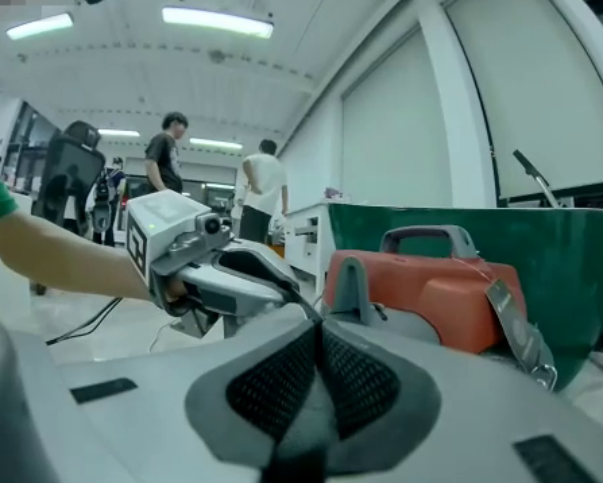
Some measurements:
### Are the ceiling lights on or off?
The ceiling lights are on.

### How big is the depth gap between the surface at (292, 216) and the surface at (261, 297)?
2.06m.

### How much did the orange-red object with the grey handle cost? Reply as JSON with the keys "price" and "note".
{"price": null, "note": "The price can't be told from the photo."}

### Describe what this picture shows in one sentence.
A gripper's jaws are in the foreground of a bright white room, with a second hand-held gripper on the left, an orange-red and grey object with a handle on the right beside a large green surface, and people standing in the background.

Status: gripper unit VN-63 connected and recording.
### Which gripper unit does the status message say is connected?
VN-63

